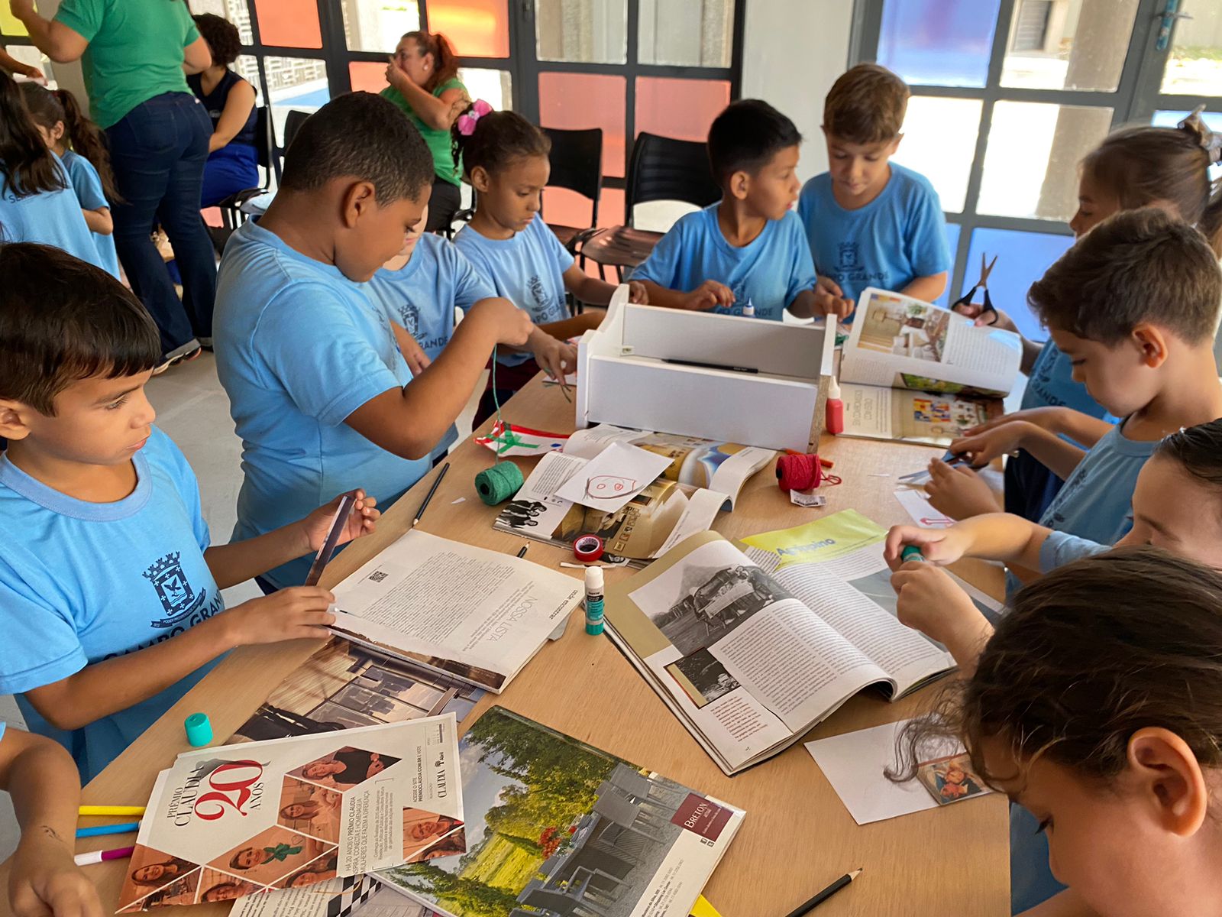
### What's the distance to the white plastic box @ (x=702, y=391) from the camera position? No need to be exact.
1.5m.

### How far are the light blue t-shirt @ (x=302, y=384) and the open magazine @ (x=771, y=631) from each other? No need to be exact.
0.6m.

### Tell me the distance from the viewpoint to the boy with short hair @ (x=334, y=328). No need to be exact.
1.3m.

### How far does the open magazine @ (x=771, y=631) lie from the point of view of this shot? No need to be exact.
1.1m.

